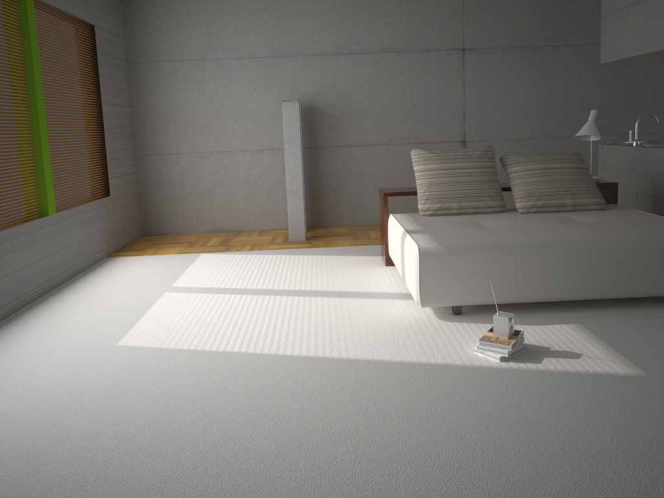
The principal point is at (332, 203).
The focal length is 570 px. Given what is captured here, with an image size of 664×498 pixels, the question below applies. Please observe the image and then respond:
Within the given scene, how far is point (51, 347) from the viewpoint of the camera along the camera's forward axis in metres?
3.73

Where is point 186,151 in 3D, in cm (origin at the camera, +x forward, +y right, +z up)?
(772, -196, 70)

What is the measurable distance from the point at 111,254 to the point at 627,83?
6989 mm

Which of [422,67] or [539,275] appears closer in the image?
[539,275]

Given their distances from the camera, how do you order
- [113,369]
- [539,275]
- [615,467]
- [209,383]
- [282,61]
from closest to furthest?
[615,467]
[209,383]
[113,369]
[539,275]
[282,61]

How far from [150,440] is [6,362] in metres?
1.53

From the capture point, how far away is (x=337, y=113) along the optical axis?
25.3ft

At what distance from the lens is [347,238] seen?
6.98 meters

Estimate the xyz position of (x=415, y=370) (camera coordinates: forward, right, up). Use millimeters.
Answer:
(3158, 463, -922)

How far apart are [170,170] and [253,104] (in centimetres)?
144

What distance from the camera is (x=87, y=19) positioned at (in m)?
6.26

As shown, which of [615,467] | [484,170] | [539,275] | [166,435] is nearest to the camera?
[615,467]

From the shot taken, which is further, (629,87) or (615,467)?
(629,87)

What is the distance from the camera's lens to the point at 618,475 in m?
2.16

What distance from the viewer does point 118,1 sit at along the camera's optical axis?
7290 millimetres

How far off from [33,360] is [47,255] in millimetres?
1793

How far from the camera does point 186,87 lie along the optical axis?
300 inches

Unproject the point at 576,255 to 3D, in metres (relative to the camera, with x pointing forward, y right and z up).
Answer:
(3.92, 1.67, -0.36)

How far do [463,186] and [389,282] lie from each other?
3.61 ft

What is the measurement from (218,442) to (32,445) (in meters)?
0.84

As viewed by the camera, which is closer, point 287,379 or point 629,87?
point 287,379

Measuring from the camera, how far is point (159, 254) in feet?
21.4

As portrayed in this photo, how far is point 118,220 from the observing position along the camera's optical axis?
273 inches
